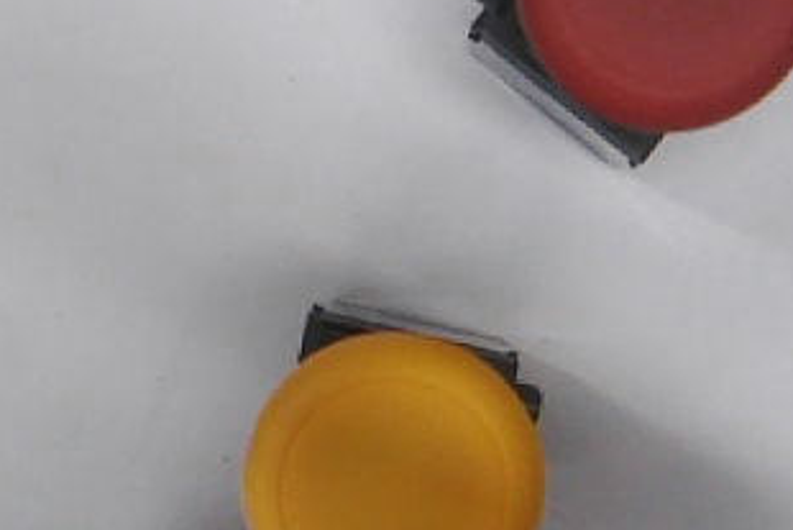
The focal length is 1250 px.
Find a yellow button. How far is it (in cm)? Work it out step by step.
Pixel: (397, 454)
Endpoints: (246, 481), (543, 481)
Size in the image = 543 - 246 = 297 px
Real size ≈ 3.8 cm
Distance from the camera = focal length * real size / size in the image = 1250 * 3.8 / 297 = 16.0 cm
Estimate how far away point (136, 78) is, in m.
0.225
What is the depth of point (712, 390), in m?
0.235
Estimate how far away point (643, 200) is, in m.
0.231
